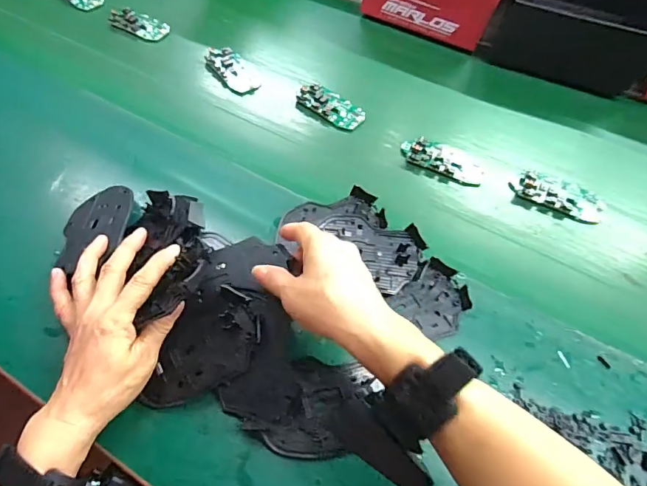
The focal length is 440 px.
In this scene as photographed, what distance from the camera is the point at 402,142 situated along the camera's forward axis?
1.752 feet

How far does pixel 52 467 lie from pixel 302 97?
1.499 ft

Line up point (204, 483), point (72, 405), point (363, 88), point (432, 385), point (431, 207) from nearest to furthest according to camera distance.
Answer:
point (432, 385)
point (72, 405)
point (204, 483)
point (431, 207)
point (363, 88)

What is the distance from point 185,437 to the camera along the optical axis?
34.3 cm

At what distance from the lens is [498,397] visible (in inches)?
11.01

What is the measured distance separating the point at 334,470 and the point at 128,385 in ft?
0.56

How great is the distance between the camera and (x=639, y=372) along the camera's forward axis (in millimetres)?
423

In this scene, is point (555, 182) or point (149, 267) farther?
point (555, 182)

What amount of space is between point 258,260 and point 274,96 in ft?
0.88

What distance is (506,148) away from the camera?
54.7 centimetres

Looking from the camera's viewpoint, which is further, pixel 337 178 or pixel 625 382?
pixel 337 178

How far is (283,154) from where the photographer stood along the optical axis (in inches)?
19.99

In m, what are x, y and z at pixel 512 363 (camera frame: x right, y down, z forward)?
(0.160, 0.103, 0.408)

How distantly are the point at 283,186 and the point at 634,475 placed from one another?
0.39 m

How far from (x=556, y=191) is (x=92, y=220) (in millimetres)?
502

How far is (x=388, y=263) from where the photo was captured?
0.43m

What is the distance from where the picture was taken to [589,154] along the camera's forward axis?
56.9 centimetres

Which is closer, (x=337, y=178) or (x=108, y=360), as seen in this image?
(x=108, y=360)

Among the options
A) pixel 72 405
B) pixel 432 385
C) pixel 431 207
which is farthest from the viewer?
pixel 431 207

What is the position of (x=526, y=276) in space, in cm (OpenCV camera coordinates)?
(20.1, 3.2, 47.2)

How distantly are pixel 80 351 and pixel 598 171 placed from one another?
0.59 meters

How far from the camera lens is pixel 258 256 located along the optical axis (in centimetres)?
39.1

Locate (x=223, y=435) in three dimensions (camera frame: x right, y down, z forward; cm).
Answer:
(-8.2, 15.1, 34.7)
